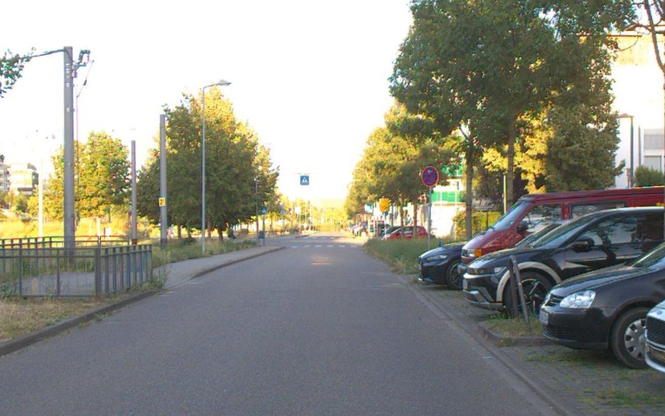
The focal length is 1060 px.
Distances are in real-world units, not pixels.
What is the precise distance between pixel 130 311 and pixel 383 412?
10.9m

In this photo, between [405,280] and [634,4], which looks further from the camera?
[405,280]

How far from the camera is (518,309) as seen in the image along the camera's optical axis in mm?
14707

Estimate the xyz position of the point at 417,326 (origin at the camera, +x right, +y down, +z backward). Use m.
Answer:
(1.25, 1.67, -15.58)

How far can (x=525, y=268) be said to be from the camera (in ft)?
52.7

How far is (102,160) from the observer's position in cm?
7938

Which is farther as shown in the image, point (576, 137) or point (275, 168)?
point (275, 168)

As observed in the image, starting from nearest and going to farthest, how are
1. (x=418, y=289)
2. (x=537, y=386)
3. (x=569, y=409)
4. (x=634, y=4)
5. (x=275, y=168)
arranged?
(x=569, y=409), (x=537, y=386), (x=634, y=4), (x=418, y=289), (x=275, y=168)

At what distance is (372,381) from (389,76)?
86.6 feet

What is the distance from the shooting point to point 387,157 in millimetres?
58925

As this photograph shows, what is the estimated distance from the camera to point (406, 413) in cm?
855

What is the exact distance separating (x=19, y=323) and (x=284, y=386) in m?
6.72

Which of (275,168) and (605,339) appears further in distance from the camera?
(275,168)

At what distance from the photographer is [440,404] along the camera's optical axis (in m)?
8.95

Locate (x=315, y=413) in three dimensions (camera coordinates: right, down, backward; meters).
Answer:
(-0.13, 1.57, -8.43)

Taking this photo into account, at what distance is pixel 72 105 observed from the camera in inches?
1248

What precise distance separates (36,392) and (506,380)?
4.50 metres

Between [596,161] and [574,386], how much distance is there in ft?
174

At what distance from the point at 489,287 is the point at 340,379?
613 centimetres

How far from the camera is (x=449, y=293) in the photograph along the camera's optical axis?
71.9ft

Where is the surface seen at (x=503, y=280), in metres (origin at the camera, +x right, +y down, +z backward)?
(2.52, 1.01, -15.57)

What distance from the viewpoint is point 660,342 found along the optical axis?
29.9 ft

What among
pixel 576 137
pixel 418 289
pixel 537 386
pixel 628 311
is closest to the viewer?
pixel 537 386
